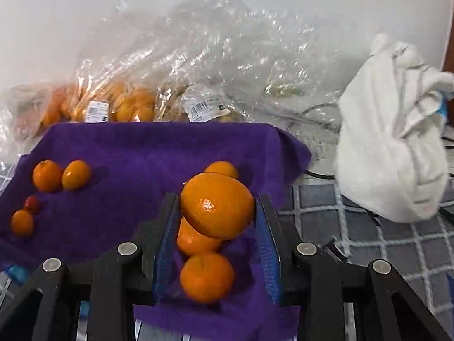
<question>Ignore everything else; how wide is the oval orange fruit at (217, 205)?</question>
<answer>3.4 centimetres wide.</answer>
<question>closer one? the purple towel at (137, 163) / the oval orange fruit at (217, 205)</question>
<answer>The oval orange fruit sits closer.</answer>
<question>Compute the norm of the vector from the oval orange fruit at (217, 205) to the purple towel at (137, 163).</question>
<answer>~22.1 centimetres</answer>
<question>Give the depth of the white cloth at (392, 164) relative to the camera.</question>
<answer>I'd say 17.6 centimetres.</answer>
